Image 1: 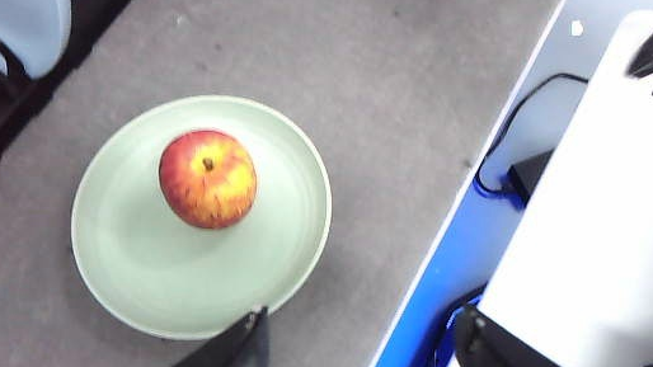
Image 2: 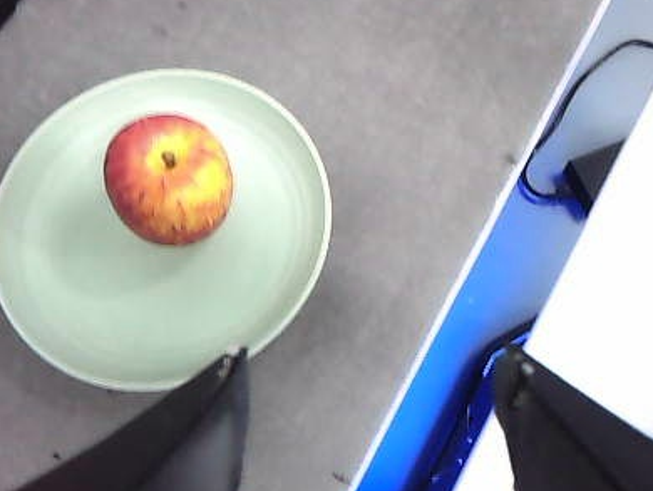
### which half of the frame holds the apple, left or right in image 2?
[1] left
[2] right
[1]

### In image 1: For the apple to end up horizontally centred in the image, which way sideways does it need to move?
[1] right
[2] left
[1]

